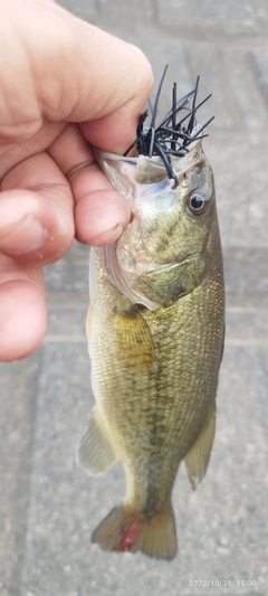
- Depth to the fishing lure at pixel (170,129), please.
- Maybe 31.9 cm.
